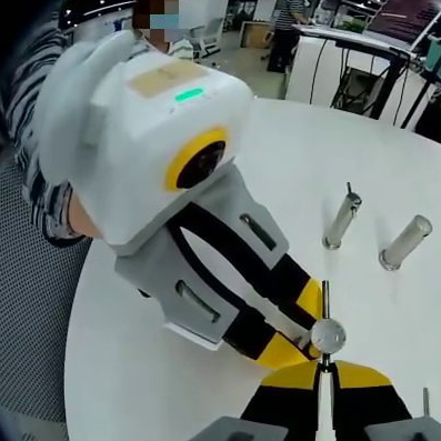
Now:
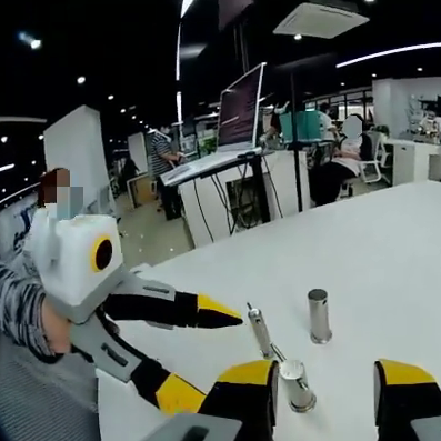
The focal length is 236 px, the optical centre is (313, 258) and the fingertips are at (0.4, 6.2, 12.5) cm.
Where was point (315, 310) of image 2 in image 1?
[407, 236]
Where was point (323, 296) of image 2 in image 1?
[427, 229]
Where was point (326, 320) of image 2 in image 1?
[408, 252]
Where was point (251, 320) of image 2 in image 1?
[347, 204]
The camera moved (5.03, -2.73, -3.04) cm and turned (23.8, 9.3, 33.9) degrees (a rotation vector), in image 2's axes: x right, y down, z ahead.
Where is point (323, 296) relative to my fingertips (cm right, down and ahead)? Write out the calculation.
Match in image 1: (427, 229)
Lens distortion: too large to triangulate
Estimated depth ≈ 23.3 cm
Right of the camera = (x − centre x) × depth / focal length = (323 − 313) × 23.3 / 236 = 1.0 cm
Down from the camera = (y − centre y) × depth / focal length = (296 − 258) × 23.3 / 236 = 3.8 cm
From the fingertips = (right, down, depth) − fingertips = (1.0, 3.8, 23.3) − (0.4, 6.2, 12.5) = (0.6, -2.4, 10.8) cm
Between the fingers? no
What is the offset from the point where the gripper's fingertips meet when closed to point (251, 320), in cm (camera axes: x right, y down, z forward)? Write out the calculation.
Match in image 1: (347, 204)
Lens distortion: small
Without the rotation = (347, 204) rotated by (-23.8, -9.3, -33.9) degrees = (303, 300)
Disparity in x = 303 − 251 = 52 px
Pixels from centre = 303 − 313 = -10 px
Depth = (focal length × move right − pixels from centre × move ahead) / disparity = (236 × 5.03 − (-10) × (-3.04)) / 52 = (1187.08 − 30.4) / 52 = 1156.68 / 52 = 22.2 cm
Right of the camera ≈ -6.1 cm
Down from the camera ≈ 6.1 cm
From the fingertips = (right, down, depth) − fingertips = (-6.1, 6.1, 22.2) − (0.4, 6.2, 12.5) = (-6.5, -0.1, 9.7) cm
Between the fingers? no
